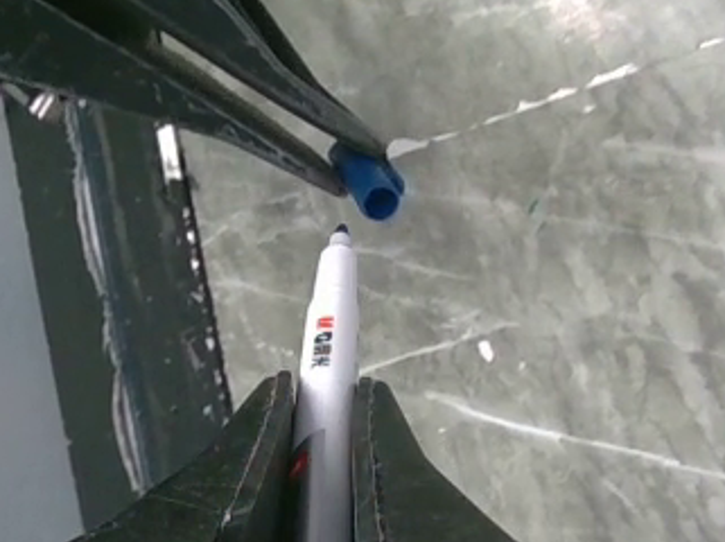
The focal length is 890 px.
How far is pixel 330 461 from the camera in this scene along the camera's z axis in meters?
0.123

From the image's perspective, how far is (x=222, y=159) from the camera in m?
0.411

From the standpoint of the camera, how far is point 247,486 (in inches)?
3.89

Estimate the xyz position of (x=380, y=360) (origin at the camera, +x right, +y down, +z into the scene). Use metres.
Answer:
(0.007, 0.037, 0.367)

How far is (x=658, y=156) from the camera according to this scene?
0.303 metres

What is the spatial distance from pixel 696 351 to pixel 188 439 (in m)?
0.241

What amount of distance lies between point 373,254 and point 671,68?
0.442 ft

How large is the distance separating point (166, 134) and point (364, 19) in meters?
0.121

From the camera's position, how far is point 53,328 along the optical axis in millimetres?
476

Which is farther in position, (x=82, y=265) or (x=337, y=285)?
(x=82, y=265)

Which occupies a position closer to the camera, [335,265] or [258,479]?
[258,479]

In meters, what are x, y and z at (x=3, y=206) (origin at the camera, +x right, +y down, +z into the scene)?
(-0.202, -0.036, 0.498)

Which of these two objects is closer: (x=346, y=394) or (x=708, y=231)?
(x=346, y=394)

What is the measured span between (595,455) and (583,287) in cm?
6.0

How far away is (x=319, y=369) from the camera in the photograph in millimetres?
143

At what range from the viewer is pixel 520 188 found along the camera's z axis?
331mm

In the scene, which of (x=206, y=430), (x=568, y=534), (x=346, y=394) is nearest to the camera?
(x=346, y=394)

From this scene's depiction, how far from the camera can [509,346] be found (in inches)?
13.21

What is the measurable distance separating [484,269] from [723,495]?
4.53 inches

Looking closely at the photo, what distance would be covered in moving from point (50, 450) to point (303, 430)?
1.296 ft

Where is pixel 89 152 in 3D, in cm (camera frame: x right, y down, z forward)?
(-14.0, -6.1, 45.6)

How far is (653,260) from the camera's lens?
0.305 metres

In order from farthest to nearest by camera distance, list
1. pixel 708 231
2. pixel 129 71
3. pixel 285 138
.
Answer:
pixel 708 231, pixel 285 138, pixel 129 71
